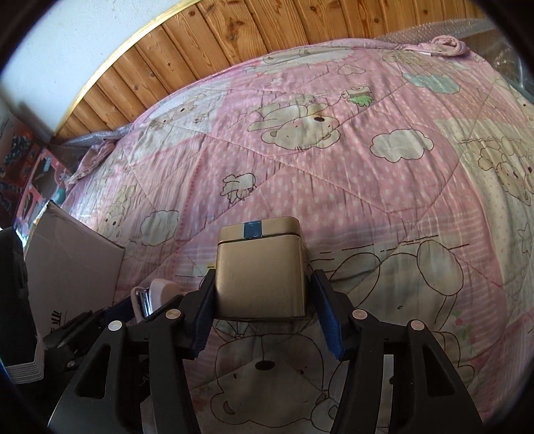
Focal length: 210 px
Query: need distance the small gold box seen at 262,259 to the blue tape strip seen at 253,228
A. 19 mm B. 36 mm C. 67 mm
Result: A
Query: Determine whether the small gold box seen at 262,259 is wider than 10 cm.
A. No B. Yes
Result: A
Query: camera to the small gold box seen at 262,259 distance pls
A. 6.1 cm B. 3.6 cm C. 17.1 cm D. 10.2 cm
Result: D
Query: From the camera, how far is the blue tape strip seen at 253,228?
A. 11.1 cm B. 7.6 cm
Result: A
